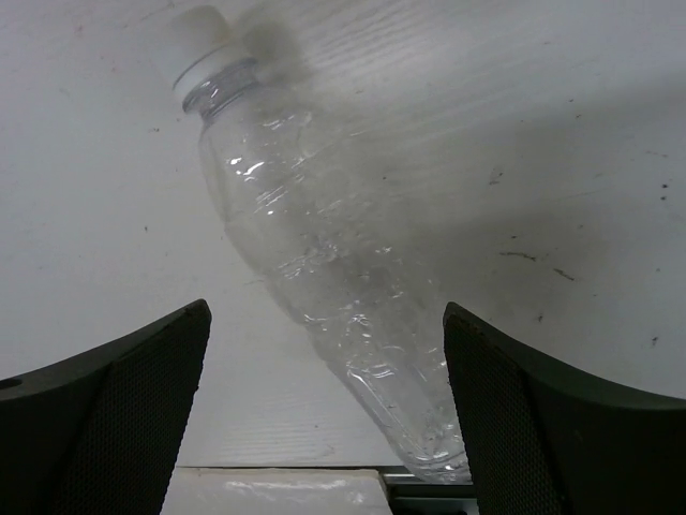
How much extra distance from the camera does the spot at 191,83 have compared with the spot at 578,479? 12 centimetres.
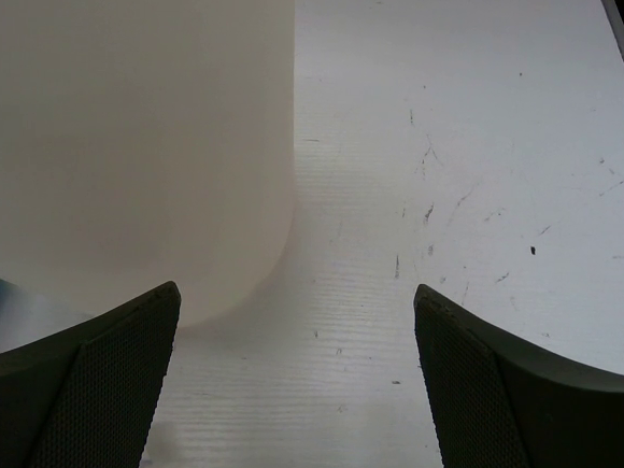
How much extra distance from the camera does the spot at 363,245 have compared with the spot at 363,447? 5 centimetres.
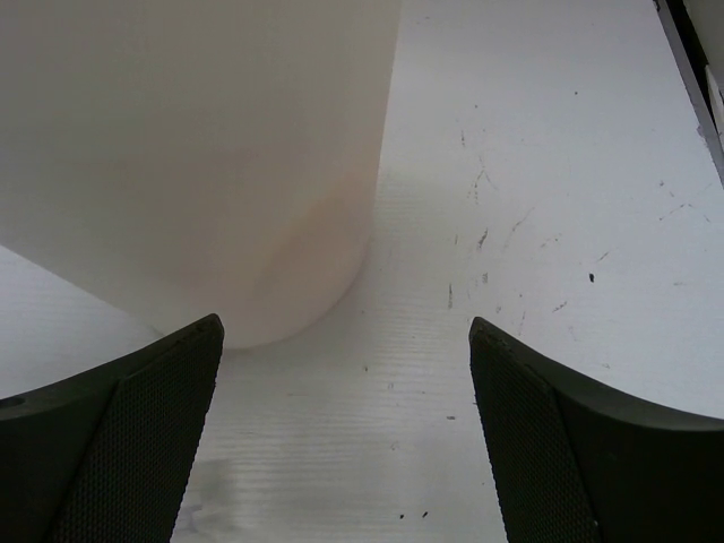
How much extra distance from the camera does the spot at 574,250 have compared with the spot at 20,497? 21 centimetres.
